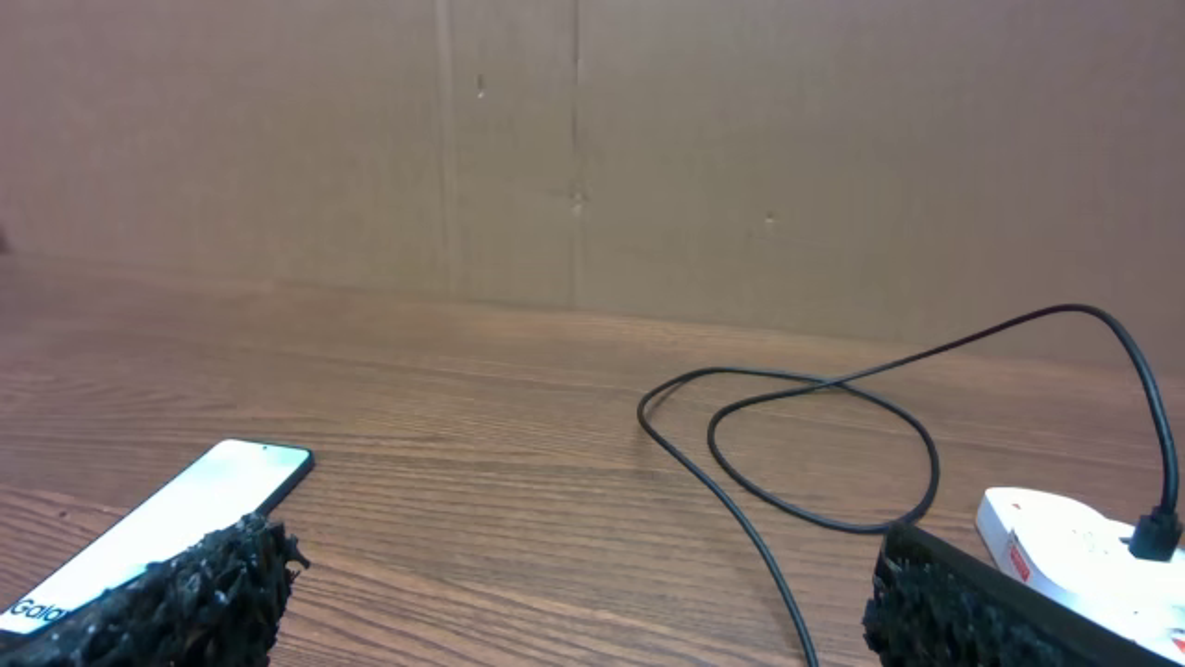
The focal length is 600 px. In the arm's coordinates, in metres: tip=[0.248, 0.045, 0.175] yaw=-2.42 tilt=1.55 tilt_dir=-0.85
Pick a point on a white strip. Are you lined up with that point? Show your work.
White strip: pixel (1063, 540)
Where the gripper would land if lowered vertically: below the picture
Gap right in the picture ≈ 0.229 m
Gap up in the picture ≈ 0.145 m
Picture right, in the arm's axes = (cos(yaw), sin(yaw)) = (cos(-2.42), sin(-2.42)) = (-0.751, -0.661)
Picture up, in the arm's axes = (-sin(yaw), cos(yaw)) = (0.661, -0.751)
Move = gap right × picture right + gap up × picture up = 0.229 × (-0.751, -0.661) + 0.145 × (0.661, -0.751) = (-0.076, -0.260) m
Target = tip + move = (0.248, 0.045) + (-0.076, -0.260) = (0.172, -0.215) m
Distance to move = √((-0.076)² + (-0.260)²) = 0.271 m
Lined up (within 0.02 m)? 0.271 ≥ 0.02, so no
